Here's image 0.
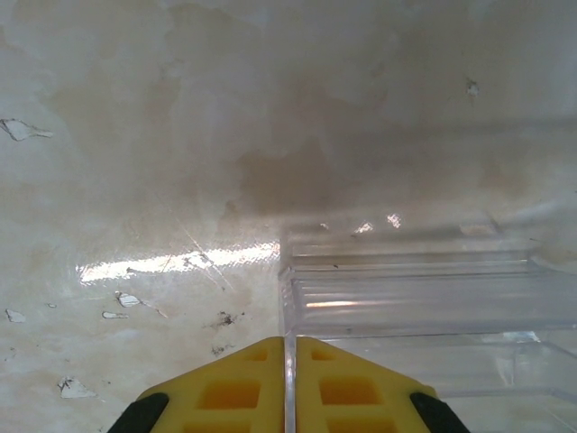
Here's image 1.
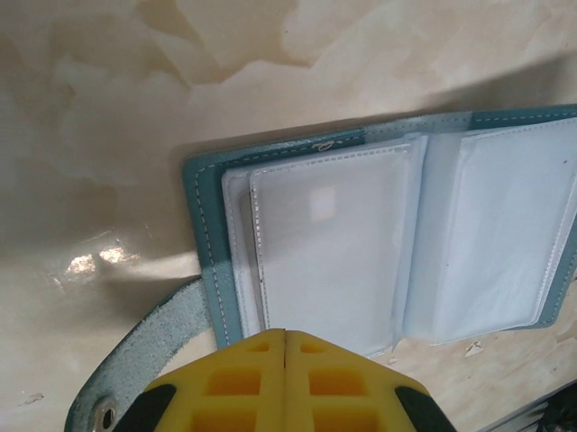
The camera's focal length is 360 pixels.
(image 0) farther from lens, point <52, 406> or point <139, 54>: point <52, 406>
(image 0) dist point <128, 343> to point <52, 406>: 54 mm
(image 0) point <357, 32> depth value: 111 mm
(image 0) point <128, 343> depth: 151 mm
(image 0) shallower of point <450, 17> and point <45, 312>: point <450, 17>
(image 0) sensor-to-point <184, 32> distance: 109 mm
